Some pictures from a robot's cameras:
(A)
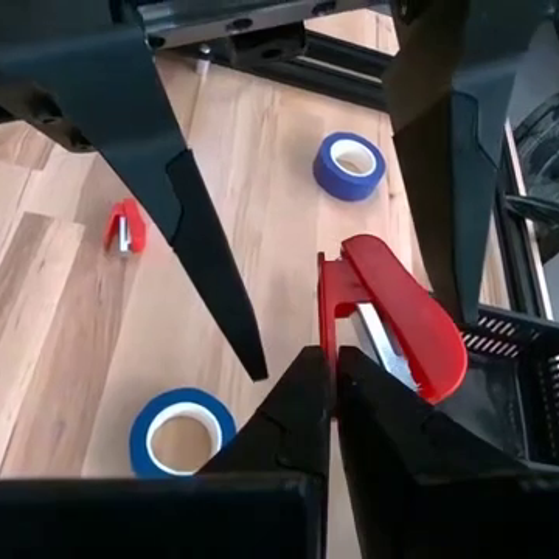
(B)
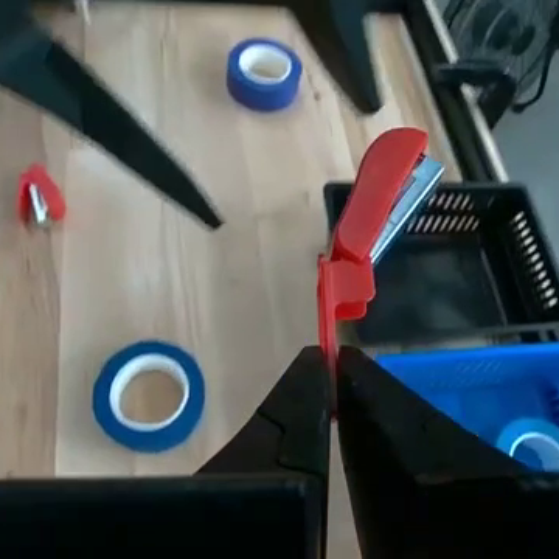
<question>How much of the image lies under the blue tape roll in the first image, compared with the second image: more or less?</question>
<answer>more</answer>
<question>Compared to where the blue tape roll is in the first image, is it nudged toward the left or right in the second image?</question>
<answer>left</answer>
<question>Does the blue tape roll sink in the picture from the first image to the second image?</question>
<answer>yes</answer>
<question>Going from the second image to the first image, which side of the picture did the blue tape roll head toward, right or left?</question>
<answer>right</answer>
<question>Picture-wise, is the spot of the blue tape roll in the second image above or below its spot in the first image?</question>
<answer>below</answer>
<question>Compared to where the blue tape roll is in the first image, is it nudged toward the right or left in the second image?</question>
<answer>left</answer>
